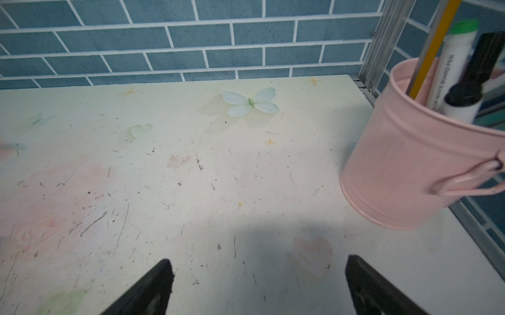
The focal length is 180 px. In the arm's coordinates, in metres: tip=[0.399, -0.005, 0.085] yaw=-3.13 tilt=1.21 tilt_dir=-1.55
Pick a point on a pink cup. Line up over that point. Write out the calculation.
Pink cup: pixel (404, 169)
Where the gripper would land: (259, 292)
Offset right in the picture ≈ 0.111 m
Offset up in the picture ≈ 0.061 m
Picture right, in the arm's axes = (cos(yaw), sin(yaw)) = (cos(-3.13), sin(-3.13)) = (-1.000, -0.012)
Picture up, in the arm's axes = (-sin(yaw), cos(yaw)) = (0.012, -1.000)
Move = offset right × picture right + offset up × picture up = 0.111 × (-1.000, -0.012) + 0.061 × (0.012, -1.000) = (-0.110, -0.062) m
Goal = tip + move = (0.399, -0.005) + (-0.110, -0.062) = (0.289, -0.067) m
Distance to move = √((-0.110)² + (-0.062)²) = 0.126 m
Lined up before the move (within 0.02 m)? 0.126 ≥ 0.02, so no
